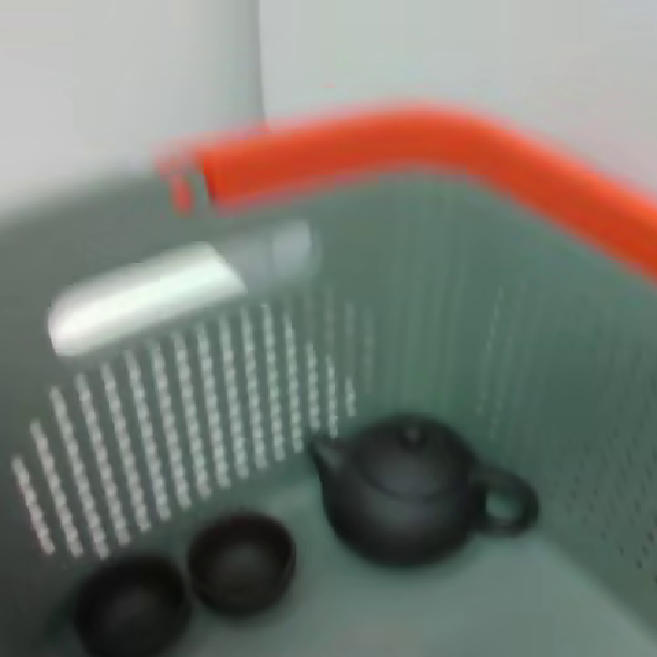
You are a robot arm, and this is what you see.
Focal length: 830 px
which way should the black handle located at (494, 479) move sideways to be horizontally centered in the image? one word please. left
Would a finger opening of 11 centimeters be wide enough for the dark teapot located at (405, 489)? yes
